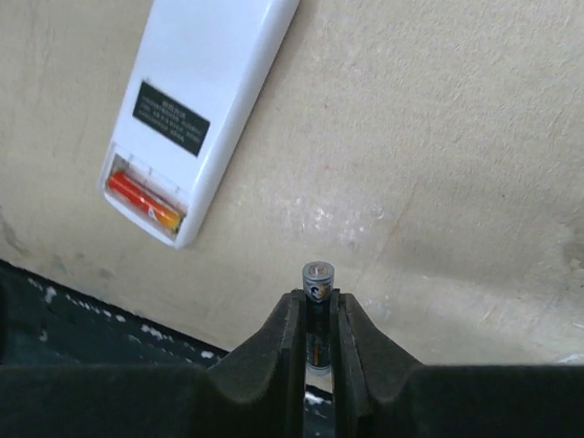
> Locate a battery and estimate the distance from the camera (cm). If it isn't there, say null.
(318, 275), 14.0 cm
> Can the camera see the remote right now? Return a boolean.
true
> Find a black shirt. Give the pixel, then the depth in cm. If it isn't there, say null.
null
